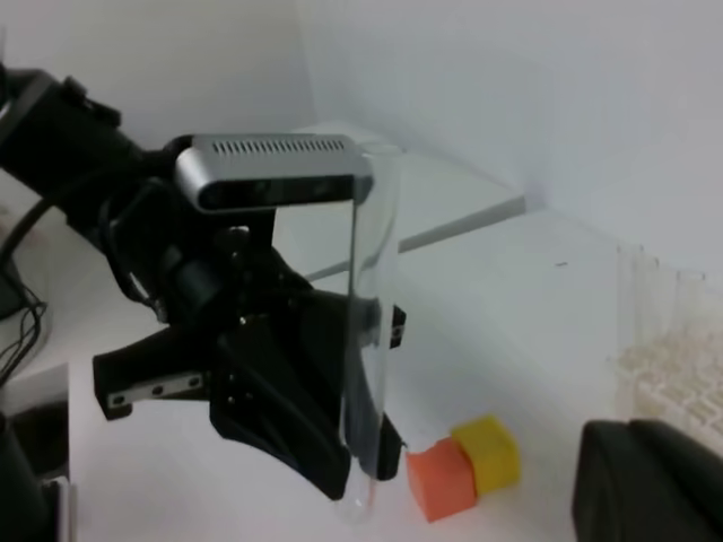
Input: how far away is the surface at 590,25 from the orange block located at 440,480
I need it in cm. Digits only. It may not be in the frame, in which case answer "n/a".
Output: 50.0
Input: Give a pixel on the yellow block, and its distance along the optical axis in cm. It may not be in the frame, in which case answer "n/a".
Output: 488,453, 46.6 cm
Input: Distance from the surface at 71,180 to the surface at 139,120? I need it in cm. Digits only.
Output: 115.9
